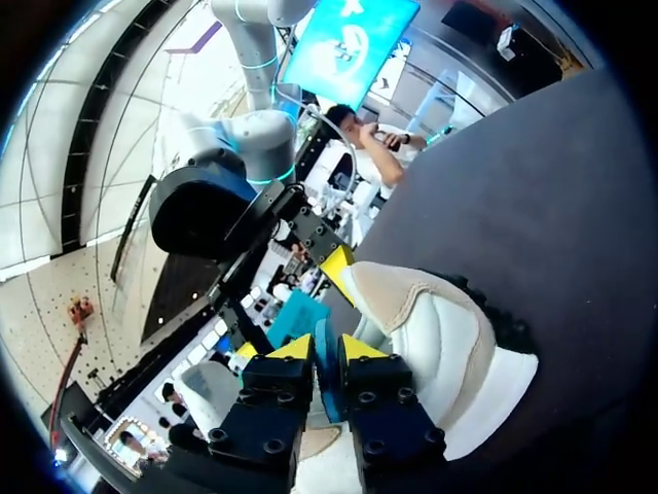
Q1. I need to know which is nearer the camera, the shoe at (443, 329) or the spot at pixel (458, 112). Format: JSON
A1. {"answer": "shoe at (443, 329)"}

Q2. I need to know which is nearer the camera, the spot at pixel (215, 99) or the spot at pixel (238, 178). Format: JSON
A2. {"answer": "spot at pixel (238, 178)"}

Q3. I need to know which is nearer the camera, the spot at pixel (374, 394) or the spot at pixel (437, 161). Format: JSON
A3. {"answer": "spot at pixel (374, 394)"}

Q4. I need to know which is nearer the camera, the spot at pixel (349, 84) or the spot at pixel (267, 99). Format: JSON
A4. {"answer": "spot at pixel (267, 99)"}

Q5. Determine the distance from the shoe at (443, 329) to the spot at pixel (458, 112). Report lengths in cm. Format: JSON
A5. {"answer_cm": 212.5}

